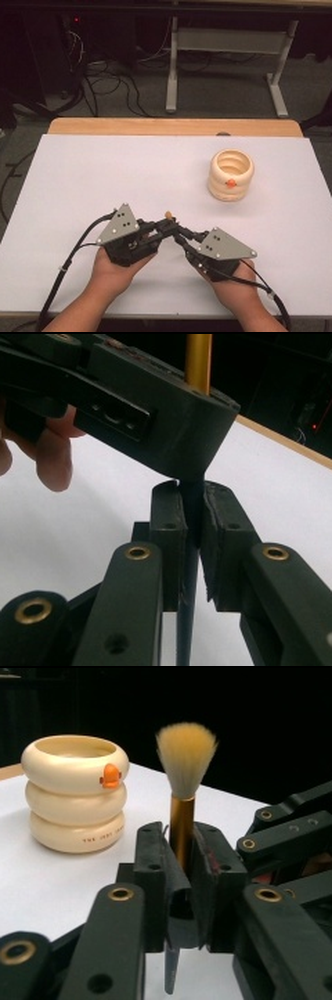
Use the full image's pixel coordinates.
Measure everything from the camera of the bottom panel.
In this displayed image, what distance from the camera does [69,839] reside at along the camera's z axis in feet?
0.935

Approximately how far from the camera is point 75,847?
29.0 centimetres

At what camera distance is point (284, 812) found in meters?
0.154

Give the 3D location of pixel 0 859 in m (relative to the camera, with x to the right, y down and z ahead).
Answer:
(-0.161, 0.025, 0.281)

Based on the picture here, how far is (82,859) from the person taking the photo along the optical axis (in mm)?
299

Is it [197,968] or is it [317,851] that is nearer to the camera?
[317,851]

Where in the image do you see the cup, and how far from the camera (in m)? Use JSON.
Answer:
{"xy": [75, 793], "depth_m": 0.263}

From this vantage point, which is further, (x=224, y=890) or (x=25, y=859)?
(x=25, y=859)

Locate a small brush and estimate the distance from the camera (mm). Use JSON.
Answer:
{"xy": [186, 751], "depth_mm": 88}

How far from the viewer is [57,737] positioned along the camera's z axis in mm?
308

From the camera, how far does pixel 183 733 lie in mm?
88

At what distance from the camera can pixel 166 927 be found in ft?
0.287

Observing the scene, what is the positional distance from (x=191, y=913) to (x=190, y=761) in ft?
0.149

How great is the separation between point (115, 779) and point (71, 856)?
0.306ft

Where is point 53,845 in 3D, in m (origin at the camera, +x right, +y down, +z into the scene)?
(-0.112, 0.012, 0.292)

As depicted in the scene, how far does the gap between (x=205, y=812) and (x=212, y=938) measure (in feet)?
1.142

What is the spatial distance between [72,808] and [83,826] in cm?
2.3

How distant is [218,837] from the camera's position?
0.325 ft

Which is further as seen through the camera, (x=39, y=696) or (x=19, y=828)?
(x=39, y=696)
